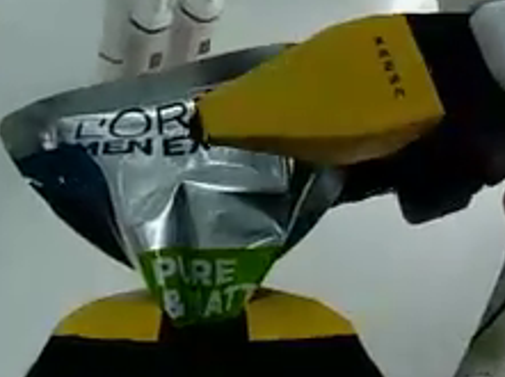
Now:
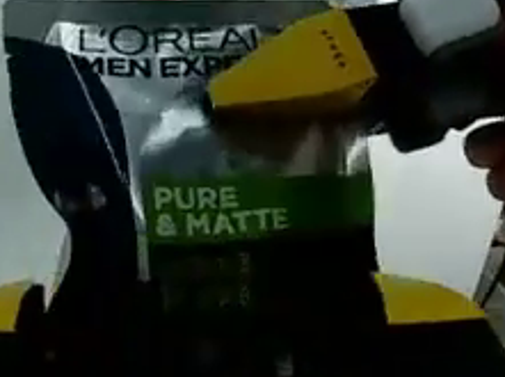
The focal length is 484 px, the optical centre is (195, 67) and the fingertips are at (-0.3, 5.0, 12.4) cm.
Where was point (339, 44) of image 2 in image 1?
[396, 63]
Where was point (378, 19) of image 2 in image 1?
[445, 36]
